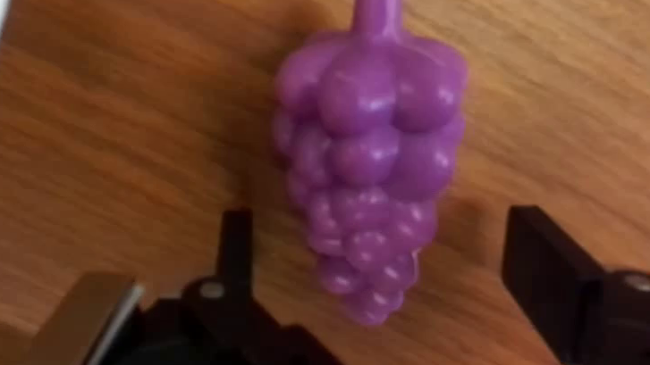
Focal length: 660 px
Of point (93, 322) and point (164, 91), the one in front from the camera's view is point (93, 322).
Of point (98, 234) and point (264, 348), the more remote from the camera is point (98, 234).
The distance between the camera and point (147, 44) comes out to 6 in.
Measured from the camera, point (501, 112) is 7 in away.
